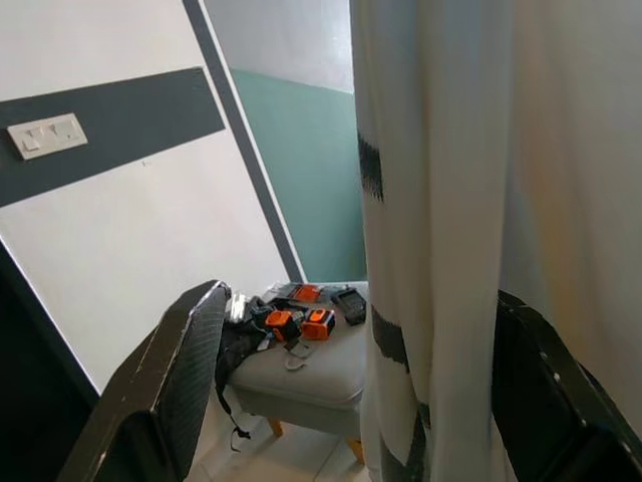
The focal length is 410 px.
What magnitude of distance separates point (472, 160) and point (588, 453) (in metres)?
0.052

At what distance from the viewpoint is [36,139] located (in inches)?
37.91

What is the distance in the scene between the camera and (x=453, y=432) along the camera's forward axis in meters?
0.087

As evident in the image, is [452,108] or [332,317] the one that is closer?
[452,108]

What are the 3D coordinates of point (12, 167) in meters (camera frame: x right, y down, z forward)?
(-0.722, -0.166, 0.941)

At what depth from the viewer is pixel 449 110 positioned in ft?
0.240

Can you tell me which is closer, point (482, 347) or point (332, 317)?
point (482, 347)

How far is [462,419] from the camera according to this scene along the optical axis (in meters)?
0.086

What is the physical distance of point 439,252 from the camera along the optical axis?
80 mm

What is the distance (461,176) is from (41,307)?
1.134 m

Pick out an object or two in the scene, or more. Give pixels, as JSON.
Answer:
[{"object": "grey stool", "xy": [301, 367]}]

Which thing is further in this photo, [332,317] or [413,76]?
[332,317]

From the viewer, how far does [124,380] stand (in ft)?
0.227

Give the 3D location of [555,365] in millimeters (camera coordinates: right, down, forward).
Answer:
(42, 23, 73)

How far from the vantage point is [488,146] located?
73 mm

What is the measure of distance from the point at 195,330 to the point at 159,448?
2.3 centimetres

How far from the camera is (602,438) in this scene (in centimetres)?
6.4

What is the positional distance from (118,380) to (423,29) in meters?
0.081
